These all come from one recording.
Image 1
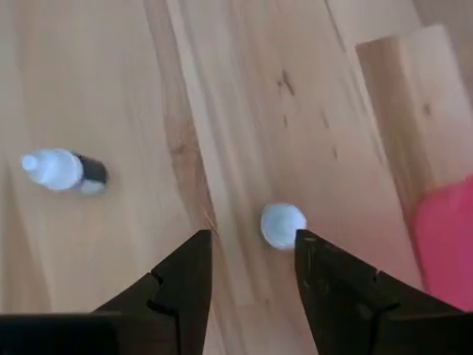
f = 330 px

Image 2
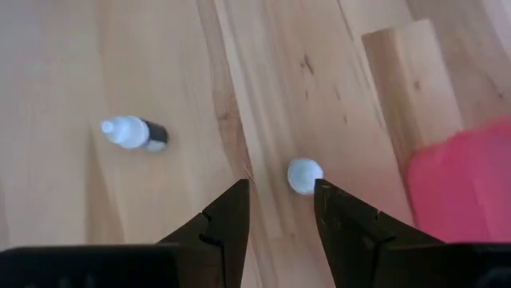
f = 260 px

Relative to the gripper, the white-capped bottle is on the left.
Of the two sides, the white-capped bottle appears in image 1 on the left.
